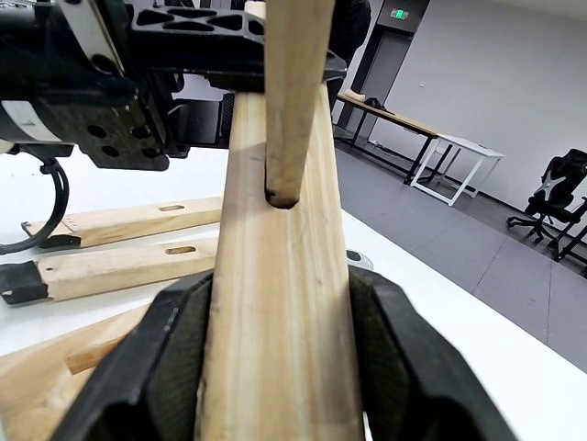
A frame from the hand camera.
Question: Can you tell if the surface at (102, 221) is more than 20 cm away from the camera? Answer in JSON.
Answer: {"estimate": true}

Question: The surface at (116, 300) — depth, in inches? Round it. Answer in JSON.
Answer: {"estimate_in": 10}

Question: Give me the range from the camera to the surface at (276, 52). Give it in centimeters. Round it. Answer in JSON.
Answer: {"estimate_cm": 6}

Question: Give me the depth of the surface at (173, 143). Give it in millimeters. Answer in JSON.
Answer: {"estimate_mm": 140}

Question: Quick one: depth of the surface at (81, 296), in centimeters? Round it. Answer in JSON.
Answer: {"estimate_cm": 24}

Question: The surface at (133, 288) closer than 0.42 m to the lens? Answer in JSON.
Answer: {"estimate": true}

